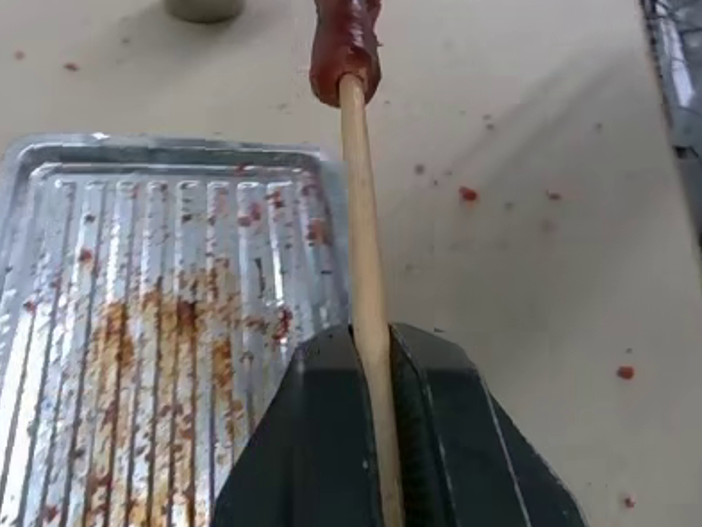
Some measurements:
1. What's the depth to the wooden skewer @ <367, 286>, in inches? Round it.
approximately 4 inches
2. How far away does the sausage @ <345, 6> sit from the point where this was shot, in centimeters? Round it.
approximately 16 centimeters
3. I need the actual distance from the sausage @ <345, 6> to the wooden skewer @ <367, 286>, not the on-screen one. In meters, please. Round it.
approximately 0.08 meters
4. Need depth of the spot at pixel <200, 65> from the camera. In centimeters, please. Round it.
approximately 37 centimeters
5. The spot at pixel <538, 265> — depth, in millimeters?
approximately 281 millimeters
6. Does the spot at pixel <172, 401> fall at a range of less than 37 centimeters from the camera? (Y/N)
Y
